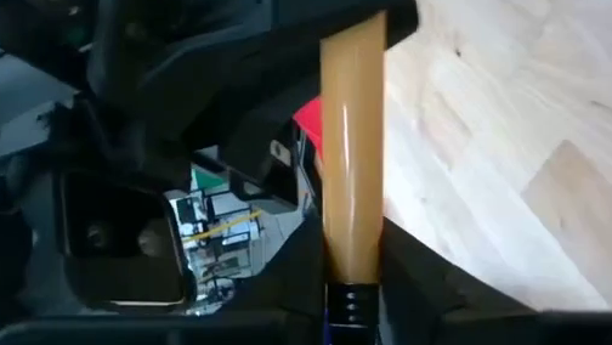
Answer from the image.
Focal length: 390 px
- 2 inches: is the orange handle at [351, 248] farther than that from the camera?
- yes
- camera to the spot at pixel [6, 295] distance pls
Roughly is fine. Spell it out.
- four inches
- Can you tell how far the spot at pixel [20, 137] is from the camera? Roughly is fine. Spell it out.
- five inches
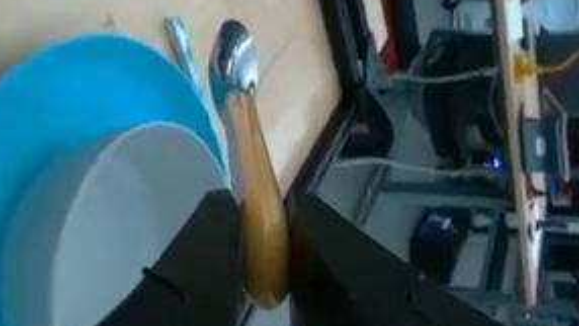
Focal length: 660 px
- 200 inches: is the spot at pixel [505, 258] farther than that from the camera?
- no
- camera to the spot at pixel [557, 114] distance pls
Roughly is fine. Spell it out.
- one hundred four inches
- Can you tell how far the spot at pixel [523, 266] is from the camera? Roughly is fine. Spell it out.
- one hundred eighteen inches
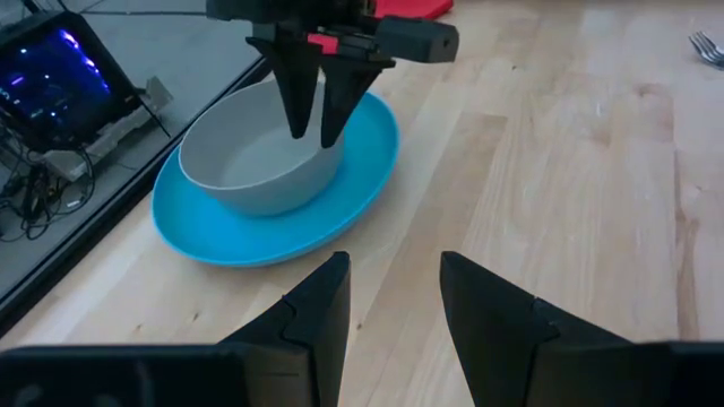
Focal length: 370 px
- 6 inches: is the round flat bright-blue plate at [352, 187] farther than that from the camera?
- yes
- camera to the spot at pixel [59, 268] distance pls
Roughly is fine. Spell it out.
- fourteen inches
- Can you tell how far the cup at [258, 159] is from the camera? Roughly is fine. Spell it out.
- sixteen inches
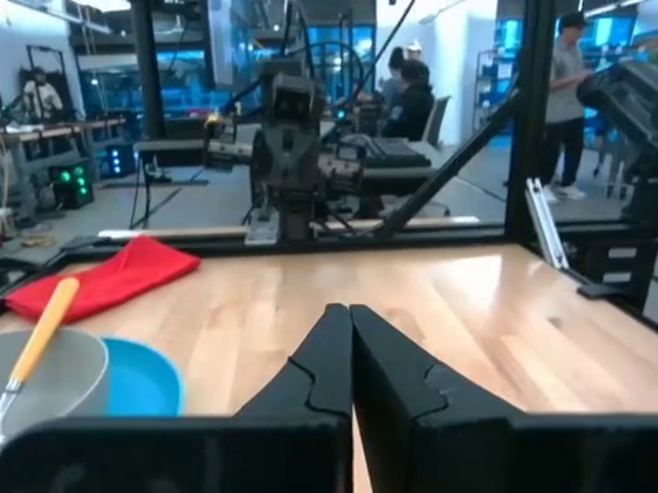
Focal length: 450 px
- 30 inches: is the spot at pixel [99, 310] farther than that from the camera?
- no
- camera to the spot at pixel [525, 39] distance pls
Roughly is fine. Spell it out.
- twenty-six inches
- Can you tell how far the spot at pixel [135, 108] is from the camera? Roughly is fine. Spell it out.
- two hundred two inches
